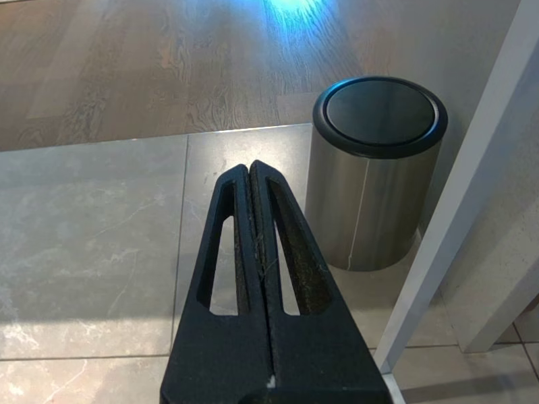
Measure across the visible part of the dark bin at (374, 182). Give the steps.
Actual size ≈ 35.1 cm
Opposite edges: (367, 270), (383, 77)
Size in pixels = √((383 − 367)² + (270 − 77)²) = 194 px
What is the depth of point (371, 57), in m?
1.269
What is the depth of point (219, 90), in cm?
125.1
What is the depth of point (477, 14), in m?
0.609
